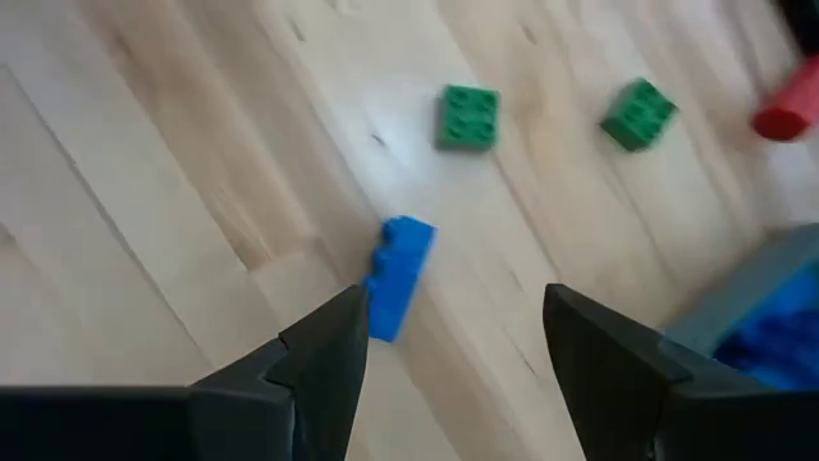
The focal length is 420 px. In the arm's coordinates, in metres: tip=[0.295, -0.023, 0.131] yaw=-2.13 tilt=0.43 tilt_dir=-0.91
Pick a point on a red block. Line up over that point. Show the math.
Red block: at (786, 117)
Where the gripper would land: (401, 278)
Gap right in the picture ≈ 0.257 m
Gap up in the picture ≈ 0.104 m
Picture right, in the arm's axes = (cos(yaw), sin(yaw)) = (cos(-2.13), sin(-2.13)) = (-0.531, -0.848)
Picture up, in the arm's axes = (-sin(yaw), cos(yaw)) = (0.848, -0.531)
Move = gap right * picture right + gap up * picture up = 0.257 * (-0.531, -0.848) + 0.104 * (0.848, -0.531) = (-0.048, -0.273) m
Goal = tip + move = (0.295, -0.023) + (-0.048, -0.273) = (0.247, -0.296) m
Distance to move = sqrt((-0.048)^2 + (-0.273)^2) = 0.277 m
Lined up already (within 0.02 m)? 0.277 >= 0.02, so no
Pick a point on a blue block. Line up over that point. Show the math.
Blue block: at (407, 236)
Where the gripper would land: (401, 278)
Gap right in the picture ≈ 0.003 m
Gap up in the picture ≈ 0.022 m
Picture right, in the arm's axes = (cos(yaw), sin(yaw)) = (cos(-2.13), sin(-2.13)) = (-0.531, -0.848)
Picture up, in the arm's axes = (-sin(yaw), cos(yaw)) = (0.848, -0.531)
Move = gap right * picture right + gap up * picture up = 0.003 * (-0.531, -0.848) + 0.022 * (0.848, -0.531) = (0.017, -0.014) m
Goal = tip + move = (0.295, -0.023) + (0.017, -0.014) = (0.312, -0.037) m
Distance to move = sqrt(0.017^2 + (-0.014)^2) = 0.022 m
Lined up already (within 0.02 m)? 0.022 >= 0.02, so no
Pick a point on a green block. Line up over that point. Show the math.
Green block: at (641, 113)
Where the gripper would land: (401, 278)
Gap right in the picture ≈ 0.149 m
Gap up in the picture ≈ 0.100 m
Picture right, in the arm's axes = (cos(yaw), sin(yaw)) = (cos(-2.13), sin(-2.13)) = (-0.531, -0.848)
Picture up, in the arm's axes = (-sin(yaw), cos(yaw)) = (0.848, -0.531)
Move = gap right * picture right + gap up * picture up = 0.149 * (-0.531, -0.848) + 0.100 * (0.848, -0.531) = (0.006, -0.179) m
Goal = tip + move = (0.295, -0.023) + (0.006, -0.179) = (0.301, -0.202) m
Distance to move = sqrt(0.006^2 + (-0.179)^2) = 0.179 m
Lined up already (within 0.02 m)? 0.179 >= 0.02, so no
